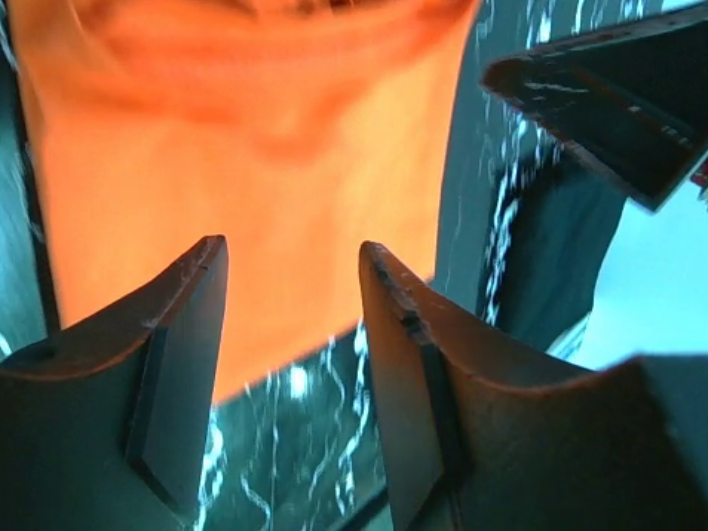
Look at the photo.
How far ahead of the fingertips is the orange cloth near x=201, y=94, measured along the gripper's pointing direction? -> 7.3 cm from the fingertips.
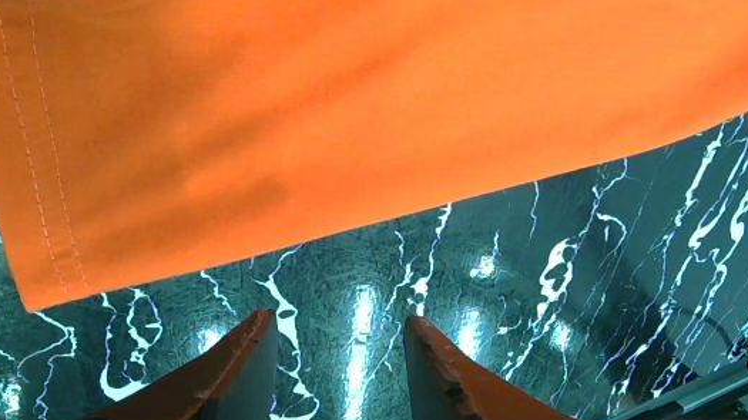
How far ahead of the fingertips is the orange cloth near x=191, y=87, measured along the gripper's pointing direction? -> 5.3 cm from the fingertips.
